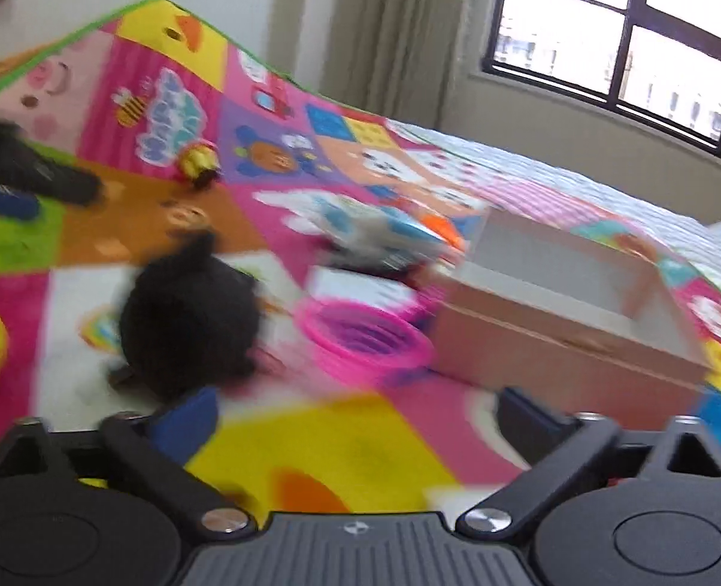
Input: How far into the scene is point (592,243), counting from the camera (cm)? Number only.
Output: 40.5
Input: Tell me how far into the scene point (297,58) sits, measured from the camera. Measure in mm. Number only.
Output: 1477
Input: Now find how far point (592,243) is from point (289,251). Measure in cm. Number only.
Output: 29.9
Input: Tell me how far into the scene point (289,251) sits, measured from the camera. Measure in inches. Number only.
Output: 16.2
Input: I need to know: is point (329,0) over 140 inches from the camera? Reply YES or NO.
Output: NO
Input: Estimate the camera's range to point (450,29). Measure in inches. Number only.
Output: 70.8
